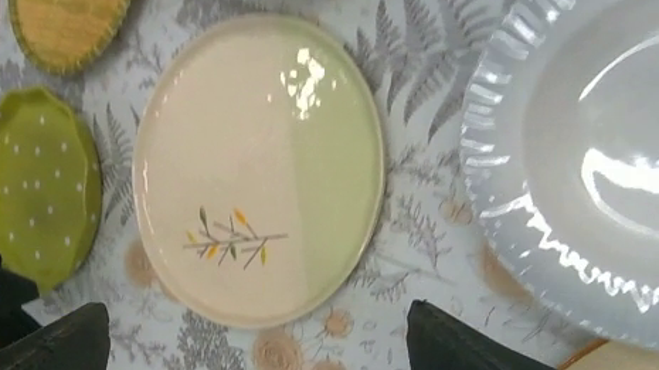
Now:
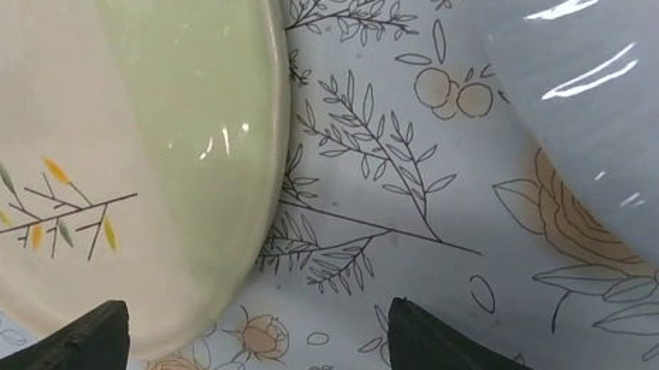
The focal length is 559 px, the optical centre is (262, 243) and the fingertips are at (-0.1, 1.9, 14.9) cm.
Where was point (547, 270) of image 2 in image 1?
[485, 296]
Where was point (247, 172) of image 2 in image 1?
[353, 233]
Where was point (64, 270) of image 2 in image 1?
[224, 273]
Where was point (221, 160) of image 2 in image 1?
[340, 225]
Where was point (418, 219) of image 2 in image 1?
[431, 266]
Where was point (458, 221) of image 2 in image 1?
[449, 270]
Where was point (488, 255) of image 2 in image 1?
[460, 287]
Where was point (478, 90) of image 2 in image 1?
[466, 213]
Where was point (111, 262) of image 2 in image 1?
[258, 272]
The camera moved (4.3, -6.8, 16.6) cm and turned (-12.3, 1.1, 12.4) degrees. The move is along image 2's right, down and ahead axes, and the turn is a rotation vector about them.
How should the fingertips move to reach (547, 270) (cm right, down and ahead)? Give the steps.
In image 1: (485, 296)
Lens distortion: small
Corrected for the turn = (485, 296) rotated by (12.3, -1.1, -12.4) degrees = (468, 128)
Parallax in y = 128 − 270 = -142 px
Pixels from centre = 128 − 243 = -115 px
Depth = (focal length × move down − pixels from centre × move ahead) ÷ parallax = (559 × (-6.8) − (-115) × 16.6) ÷ (-142) = (-3801.2 − (-1909)) ÷ (-142) = -1892.2 ÷ (-142) = 13.3 cm
Right of the camera = (x − centre x) × depth ÷ focal length = (547 − 262) × 13.3 ÷ 559 = 6.8 cm
Down from the camera = (y − centre y) × depth ÷ focal length = (270 − 243) × 13.3 ÷ 559 = 0.6 cm
Offset = (right, down, depth) − fingertips = (6.8, 0.6, 13.3) − (-0.1, 1.9, 14.9) = (6.9, -1.3, -1.6) cm
Would closing now pinch that exact spot? no
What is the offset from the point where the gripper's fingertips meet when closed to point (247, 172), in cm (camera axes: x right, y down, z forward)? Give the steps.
In image 1: (353, 233)
Lens distortion: small
Corrected for the turn = (353, 233) rotated by (12.3, -1.1, -12.4) degrees = (327, 93)
Parallax in x = 327 − 247 = 80 px
Pixels from centre = 327 − 262 = 65 px
Depth = (focal length × move right − pixels from centre × move ahead) ÷ parallax = (559 × 4.3 − 65 × 16.6) ÷ 80 = (2403.7 − 1079) ÷ 80 = 1324.7 ÷ 80 = 16.6 cm
Right of the camera = (x − centre x) × depth ÷ focal length = (247 − 262) × 16.6 ÷ 559 = -0.4 cm
Down from the camera = (y − centre y) × depth ÷ focal length = (172 − 243) × 16.6 ÷ 559 = -2.1 cm
Offset = (right, down, depth) − fingertips = (-0.4, -2.1, 16.6) − (-0.1, 1.9, 14.9) = (-0.3, -4.0, 1.7) cm
Would closing now pinch that exact spot? no
